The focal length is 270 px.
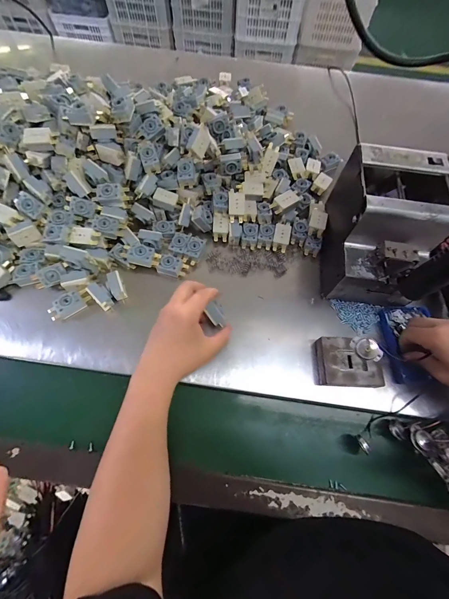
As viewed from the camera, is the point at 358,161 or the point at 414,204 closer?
the point at 414,204

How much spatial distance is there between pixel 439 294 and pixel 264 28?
1.965m

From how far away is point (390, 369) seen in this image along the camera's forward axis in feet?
1.314

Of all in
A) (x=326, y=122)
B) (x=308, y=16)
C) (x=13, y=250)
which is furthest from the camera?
(x=308, y=16)

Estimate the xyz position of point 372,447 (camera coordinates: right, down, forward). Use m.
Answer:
(0.207, 0.207, 0.379)

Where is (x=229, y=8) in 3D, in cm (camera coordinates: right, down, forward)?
(2.6, -166.7, 155.4)

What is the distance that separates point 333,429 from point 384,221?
0.294 meters

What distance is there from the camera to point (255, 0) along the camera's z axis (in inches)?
58.77

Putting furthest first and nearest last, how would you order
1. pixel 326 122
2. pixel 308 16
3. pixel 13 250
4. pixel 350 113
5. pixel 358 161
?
1. pixel 308 16
2. pixel 326 122
3. pixel 350 113
4. pixel 13 250
5. pixel 358 161

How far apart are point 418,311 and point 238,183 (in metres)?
0.373

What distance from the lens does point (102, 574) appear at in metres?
0.262

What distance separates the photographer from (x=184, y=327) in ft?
1.075

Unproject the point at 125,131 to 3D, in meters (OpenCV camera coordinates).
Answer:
(-0.164, -0.278, 0.449)

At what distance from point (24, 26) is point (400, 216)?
2.742 metres

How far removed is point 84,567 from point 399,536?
13.89 inches

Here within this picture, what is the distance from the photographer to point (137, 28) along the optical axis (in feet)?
5.615

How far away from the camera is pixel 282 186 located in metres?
0.498

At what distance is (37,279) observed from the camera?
40.9cm

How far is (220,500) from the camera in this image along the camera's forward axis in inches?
13.37

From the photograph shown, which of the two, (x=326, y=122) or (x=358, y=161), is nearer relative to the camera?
(x=358, y=161)

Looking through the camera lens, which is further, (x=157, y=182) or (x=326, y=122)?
(x=326, y=122)

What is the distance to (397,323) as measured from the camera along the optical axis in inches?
16.59

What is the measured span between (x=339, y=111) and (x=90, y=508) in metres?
0.891
